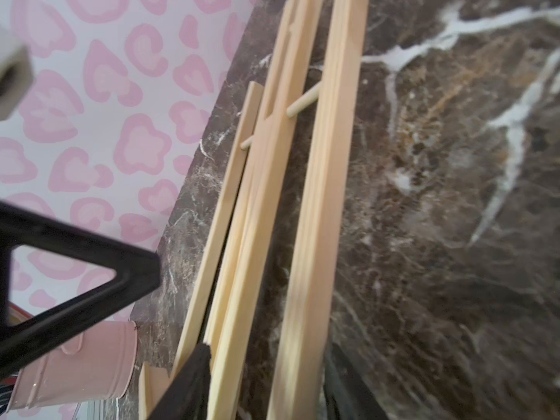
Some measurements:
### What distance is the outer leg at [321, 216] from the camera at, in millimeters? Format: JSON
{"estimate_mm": 101}

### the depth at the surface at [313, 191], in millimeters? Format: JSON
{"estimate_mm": 106}

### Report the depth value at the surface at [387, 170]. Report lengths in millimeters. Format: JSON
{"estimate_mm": 135}

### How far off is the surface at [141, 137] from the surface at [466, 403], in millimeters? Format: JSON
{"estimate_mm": 438}

